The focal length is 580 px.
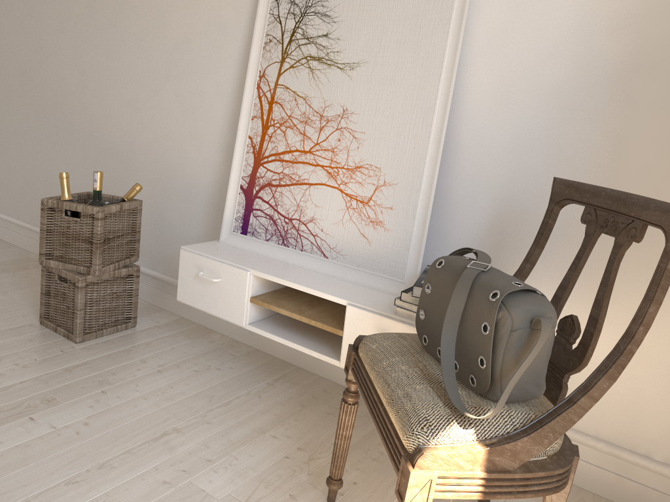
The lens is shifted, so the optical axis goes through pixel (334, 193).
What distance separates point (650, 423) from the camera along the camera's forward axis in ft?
5.14

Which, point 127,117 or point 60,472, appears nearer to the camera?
point 60,472

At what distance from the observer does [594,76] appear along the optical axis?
160 cm

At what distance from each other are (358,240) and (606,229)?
2.74ft

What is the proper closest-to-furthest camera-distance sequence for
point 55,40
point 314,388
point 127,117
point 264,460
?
point 264,460, point 314,388, point 127,117, point 55,40

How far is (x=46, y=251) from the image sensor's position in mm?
2293

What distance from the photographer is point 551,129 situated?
5.48 ft

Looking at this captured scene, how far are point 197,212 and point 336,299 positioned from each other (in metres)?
1.04

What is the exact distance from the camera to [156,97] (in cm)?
266

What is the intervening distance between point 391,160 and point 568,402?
0.98 meters

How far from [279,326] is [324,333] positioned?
0.16 meters

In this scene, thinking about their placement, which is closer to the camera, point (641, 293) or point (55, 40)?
point (641, 293)

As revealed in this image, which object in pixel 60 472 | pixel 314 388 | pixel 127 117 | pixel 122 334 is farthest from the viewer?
pixel 127 117

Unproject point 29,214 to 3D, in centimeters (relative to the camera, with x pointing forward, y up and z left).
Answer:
(336, -13, 178)

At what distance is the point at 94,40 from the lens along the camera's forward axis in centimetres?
291

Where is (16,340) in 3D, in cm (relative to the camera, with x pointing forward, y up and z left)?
(221, -57, 122)

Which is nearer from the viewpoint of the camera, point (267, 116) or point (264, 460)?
point (264, 460)

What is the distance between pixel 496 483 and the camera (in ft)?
3.29

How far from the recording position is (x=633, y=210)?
118 centimetres

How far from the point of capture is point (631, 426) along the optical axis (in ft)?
5.22

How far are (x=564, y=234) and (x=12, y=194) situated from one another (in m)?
3.16

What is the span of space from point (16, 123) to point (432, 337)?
3.07m

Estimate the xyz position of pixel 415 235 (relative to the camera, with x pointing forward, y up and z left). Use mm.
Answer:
(1794, -133, -249)
